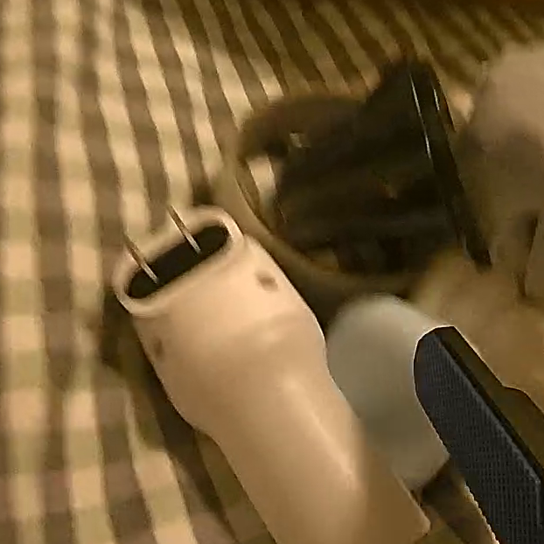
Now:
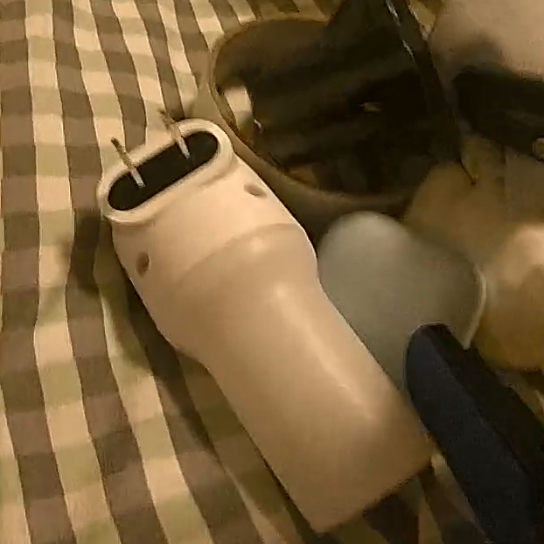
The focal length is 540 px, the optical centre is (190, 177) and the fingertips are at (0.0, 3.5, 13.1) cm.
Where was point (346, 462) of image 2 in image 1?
[344, 537]
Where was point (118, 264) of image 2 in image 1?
[137, 342]
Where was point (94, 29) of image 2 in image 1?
[121, 99]
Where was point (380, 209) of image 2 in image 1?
[390, 290]
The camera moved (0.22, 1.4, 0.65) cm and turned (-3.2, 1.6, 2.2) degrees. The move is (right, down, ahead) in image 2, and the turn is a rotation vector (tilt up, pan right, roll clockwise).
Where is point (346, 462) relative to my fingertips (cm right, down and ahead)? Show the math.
In image 1: (344, 537)
Lens distortion: too large to triangulate
Depth by eye: about 9.2 cm
Right of the camera: about 3.0 cm
Down from the camera: about 5.6 cm
From the fingertips = (right, down, depth) - fingertips = (3.0, 5.6, 9.2) - (0.0, 3.5, 13.1) = (3.0, 2.1, -3.9) cm
Between the fingers? maybe
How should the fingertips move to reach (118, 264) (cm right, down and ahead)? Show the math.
In image 1: (137, 342)
Lens distortion: too large to triangulate
Depth by eye: about 13.7 cm
Right of the camera = (x - centre x) * depth / focal length = (118 - 190) * 13.7 / 540 = -1.8 cm
Down from the camera = (y - centre y) * depth / focal length = (264 - 177) * 13.7 / 540 = 2.2 cm
From the fingertips = (right, down, depth) - fingertips = (-1.8, 2.2, 13.7) - (0.0, 3.5, 13.1) = (-1.8, -1.3, 0.6) cm
Between the fingers? maybe
